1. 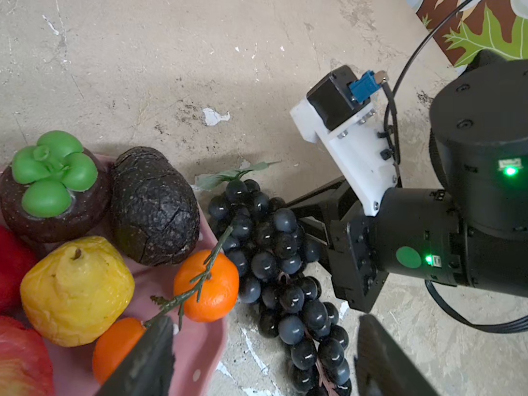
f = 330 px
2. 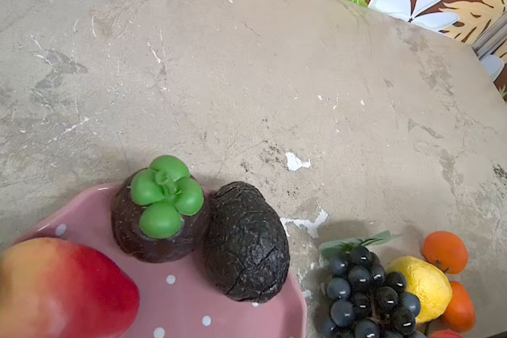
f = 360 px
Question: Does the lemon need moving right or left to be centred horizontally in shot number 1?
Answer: right

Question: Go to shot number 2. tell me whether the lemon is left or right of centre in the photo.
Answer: right

